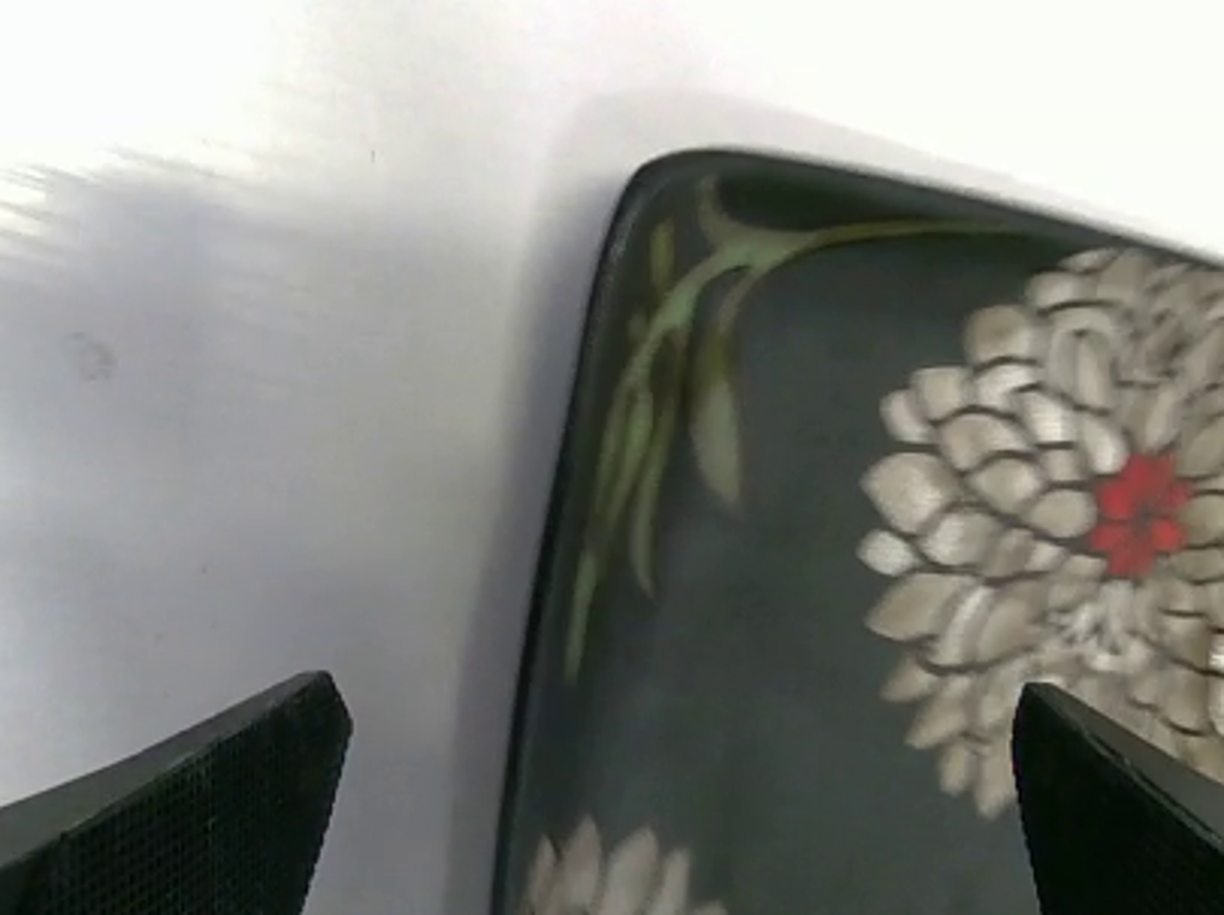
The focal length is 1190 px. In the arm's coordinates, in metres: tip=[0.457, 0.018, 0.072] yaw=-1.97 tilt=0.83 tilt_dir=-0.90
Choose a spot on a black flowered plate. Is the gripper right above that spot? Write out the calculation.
Black flowered plate: pixel (920, 451)
Spot straight below the gripper: (571, 634)
Error right in the picture ≈ 0.074 m
Error up in the picture ≈ 0.025 m
Picture right, in the arm's axes = (cos(yaw), sin(yaw)) = (cos(-1.97), sin(-1.97)) = (-0.389, -0.921)
Picture up, in the arm's axes = (-sin(yaw), cos(yaw)) = (0.921, -0.389)
Move = error right × picture right + error up × picture up = 0.074 × (-0.389, -0.921) + 0.025 × (0.921, -0.389) = (-0.006, -0.078) m
Goal = tip + move = (0.457, 0.018) + (-0.006, -0.078) = (0.451, -0.060) m
Length of the move = √((-0.006)² + (-0.078)²) = 0.078 m
Lined up (within 0.02 m)? 0.078 ≥ 0.02, so no
